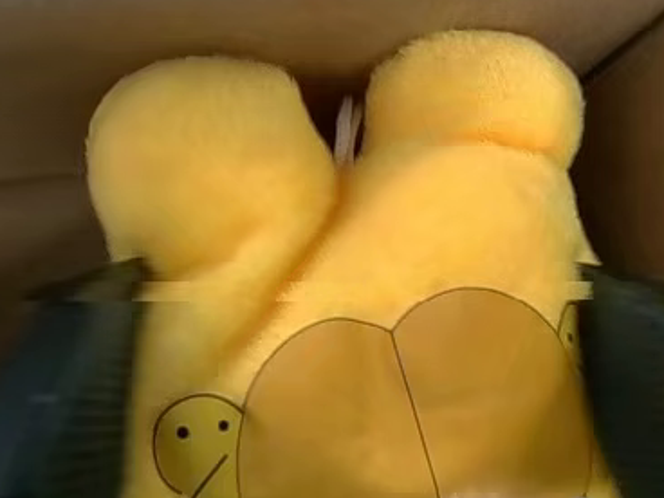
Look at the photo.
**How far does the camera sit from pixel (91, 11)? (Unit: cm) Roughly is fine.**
10 cm or so.

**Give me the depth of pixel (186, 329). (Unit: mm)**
Its depth is about 94 mm.

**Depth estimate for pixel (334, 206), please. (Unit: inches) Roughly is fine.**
I'd say 4 in.

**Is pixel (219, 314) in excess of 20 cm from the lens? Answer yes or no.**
no

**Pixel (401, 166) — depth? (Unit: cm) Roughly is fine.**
I'd say 11 cm.

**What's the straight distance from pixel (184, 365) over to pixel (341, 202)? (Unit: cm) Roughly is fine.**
roughly 3 cm

